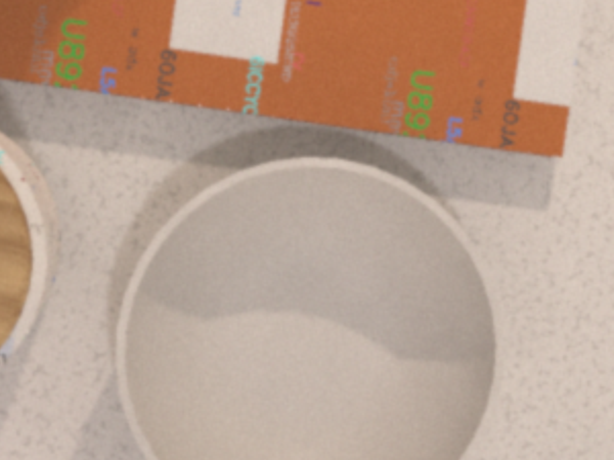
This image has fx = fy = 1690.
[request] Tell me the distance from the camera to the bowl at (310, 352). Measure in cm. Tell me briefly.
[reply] Roughly 59.2 cm.
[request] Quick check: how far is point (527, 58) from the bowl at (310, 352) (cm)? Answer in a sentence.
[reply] I'd say 12.8 cm.
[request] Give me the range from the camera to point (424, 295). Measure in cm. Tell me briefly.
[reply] Approximately 58.7 cm.
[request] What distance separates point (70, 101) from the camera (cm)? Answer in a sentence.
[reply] That's 58.4 cm.
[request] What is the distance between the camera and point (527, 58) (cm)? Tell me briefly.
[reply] Maybe 58.3 cm.
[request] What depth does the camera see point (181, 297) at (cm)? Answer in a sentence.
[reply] The camera is 57.8 cm from point (181, 297).
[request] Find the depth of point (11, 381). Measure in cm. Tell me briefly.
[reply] Maybe 58.6 cm.
